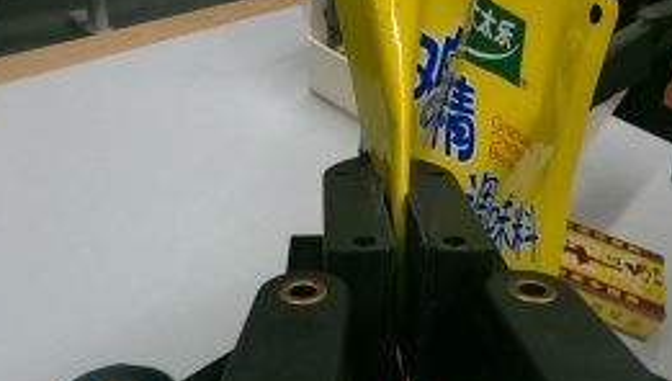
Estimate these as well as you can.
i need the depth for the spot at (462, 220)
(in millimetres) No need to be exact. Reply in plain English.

The distance from the camera to the spot at (462, 220) is 90 mm.

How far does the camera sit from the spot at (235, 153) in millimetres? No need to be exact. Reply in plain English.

The spot at (235, 153) is at a depth of 408 mm.

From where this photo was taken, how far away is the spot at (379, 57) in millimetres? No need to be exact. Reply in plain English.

The spot at (379, 57) lies at roughly 103 mm from the camera.

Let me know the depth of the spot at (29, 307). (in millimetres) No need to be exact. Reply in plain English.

The spot at (29, 307) is at a depth of 281 mm.

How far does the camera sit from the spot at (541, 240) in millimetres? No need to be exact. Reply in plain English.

From the lens, the spot at (541, 240) is about 165 mm away.

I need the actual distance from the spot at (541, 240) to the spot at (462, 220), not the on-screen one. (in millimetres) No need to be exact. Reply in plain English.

The vector from the spot at (541, 240) to the spot at (462, 220) has a length of 86 mm.

